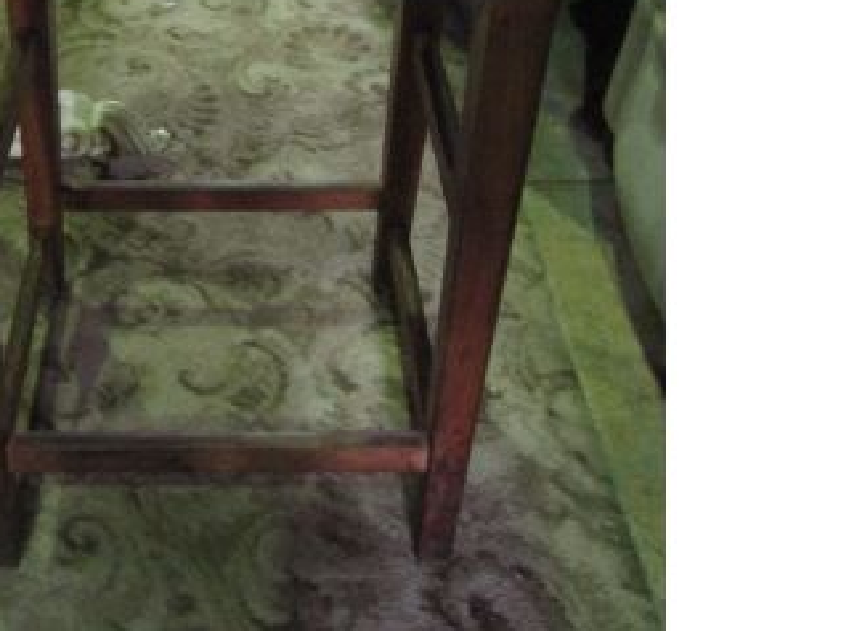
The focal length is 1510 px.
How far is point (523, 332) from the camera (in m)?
1.374
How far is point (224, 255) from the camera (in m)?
1.472
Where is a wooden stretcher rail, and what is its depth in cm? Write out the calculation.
Position in the image: (216, 452)
Edges: (9, 452), (423, 452)
Apparent span = 423 - 9 = 414 px
True span ≈ 30.0 cm
Distance = focal length × true span / apparent span = 1510 × 30.0 / 414 = 109.4 cm
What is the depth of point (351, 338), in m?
1.369
